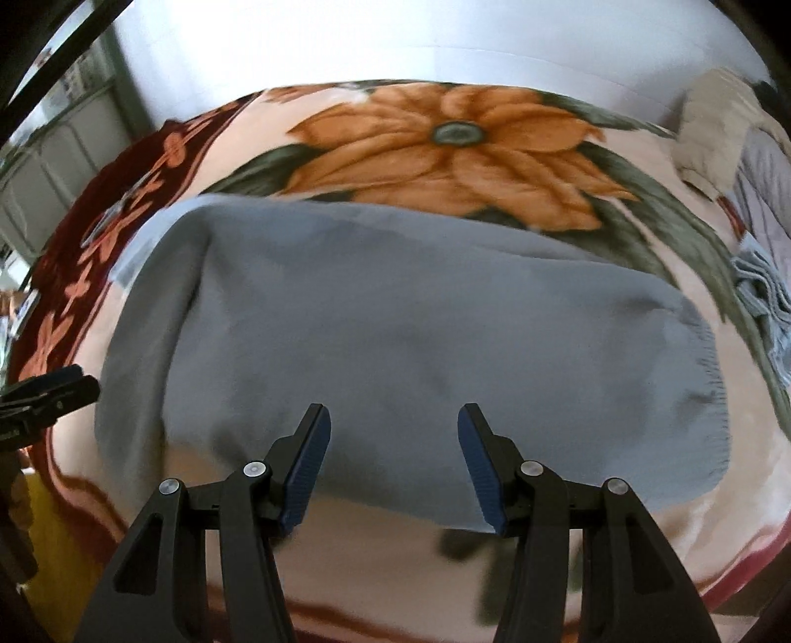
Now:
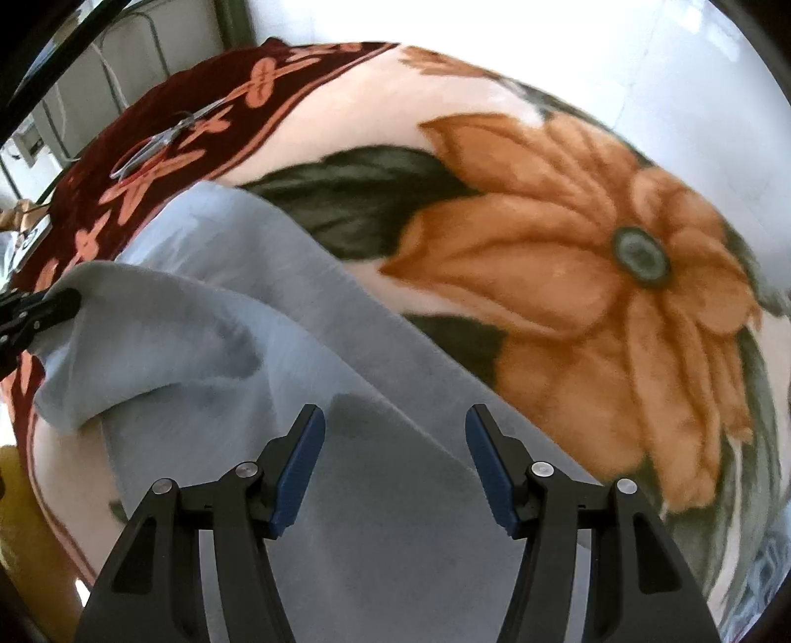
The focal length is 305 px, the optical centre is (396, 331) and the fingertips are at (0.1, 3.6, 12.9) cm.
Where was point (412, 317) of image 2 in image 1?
[301, 200]
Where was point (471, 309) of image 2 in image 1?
[334, 189]
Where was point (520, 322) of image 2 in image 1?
[365, 184]
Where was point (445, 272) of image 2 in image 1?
[316, 184]
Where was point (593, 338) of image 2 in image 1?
[422, 176]
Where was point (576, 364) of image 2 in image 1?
[408, 185]
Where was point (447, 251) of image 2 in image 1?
[316, 177]
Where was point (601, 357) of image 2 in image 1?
[429, 180]
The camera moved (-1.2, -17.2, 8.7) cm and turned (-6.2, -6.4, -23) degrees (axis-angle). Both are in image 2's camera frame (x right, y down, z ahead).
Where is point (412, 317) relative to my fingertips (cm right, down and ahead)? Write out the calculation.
Match in image 1: (301, 200)
Lens distortion: too large to triangulate
Estimated depth: about 17.6 cm
Right of the camera = (x - centre x) * depth / focal length = (412 - 396) * 17.6 / 305 = 0.9 cm
Down from the camera = (y - centre y) * depth / focal length = (317 - 331) * 17.6 / 305 = -0.8 cm
From the fingertips = (right, down, depth) - fingertips = (0.9, -0.8, 17.6) - (0.1, 3.6, 12.9) = (0.8, -4.4, 4.7) cm
If I closed now, would that point be between the fingertips? no
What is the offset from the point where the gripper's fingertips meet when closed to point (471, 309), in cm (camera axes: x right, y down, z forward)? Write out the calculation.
Match in image 1: (334, 189)
Lens distortion: too large to triangulate
Estimated depth: about 18.5 cm
Right of the camera: about 4.7 cm
Down from the camera: about -1.4 cm
From the fingertips = (right, down, depth) - fingertips = (4.7, -1.4, 18.5) - (0.1, 3.6, 12.9) = (4.6, -5.0, 5.6) cm
If I closed now, would that point be between the fingertips? no
